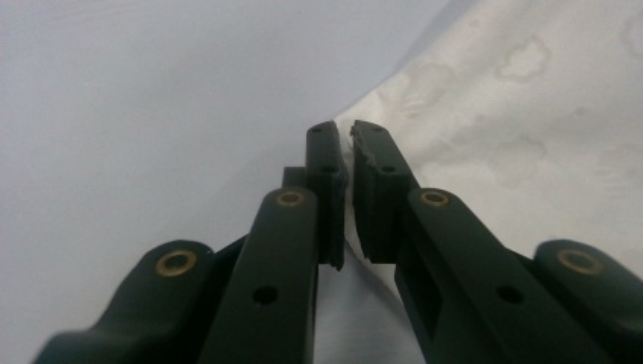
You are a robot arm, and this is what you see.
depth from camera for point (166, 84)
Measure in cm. 12.4
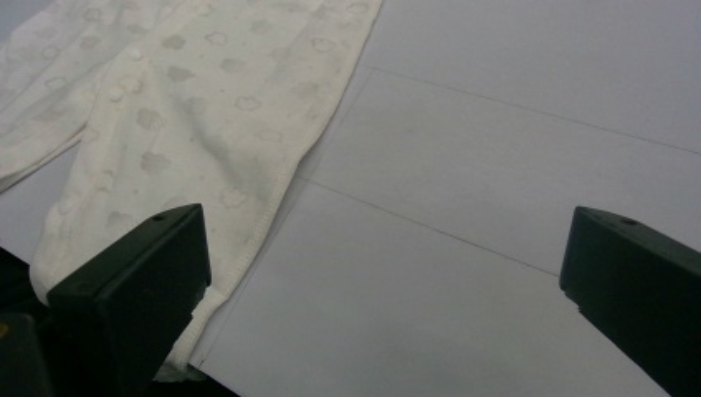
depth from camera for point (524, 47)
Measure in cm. 23.1
